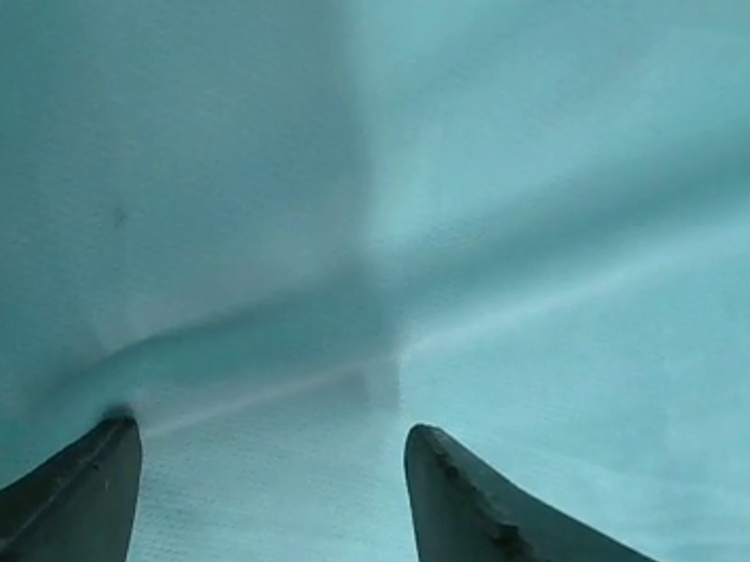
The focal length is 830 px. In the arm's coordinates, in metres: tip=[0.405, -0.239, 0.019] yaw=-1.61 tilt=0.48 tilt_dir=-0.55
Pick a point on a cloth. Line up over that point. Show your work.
Cloth: pixel (301, 138)
Going straight down, the gripper lands at: (260, 425)
Error right in the image ~ 0.006 m
Error up in the image ~ 0.054 m
Image right, in the arm's axes = (cos(yaw), sin(yaw)) = (cos(-1.61), sin(-1.61)) = (-0.039, -0.999)
Image up, in the arm's axes = (-sin(yaw), cos(yaw)) = (0.999, -0.039)
Move = error right * image right + error up * image up = 0.006 * (-0.039, -0.999) + 0.054 * (0.999, -0.039) = (0.054, -0.008) m
Target = tip + move = (0.405, -0.239) + (0.054, -0.008) = (0.459, -0.247) m
Length of the move = sqrt(0.054**2 + (-0.008)**2) = 0.055 m
Lined up before moving (within 0.02 m)? 0.055 >= 0.02, so no
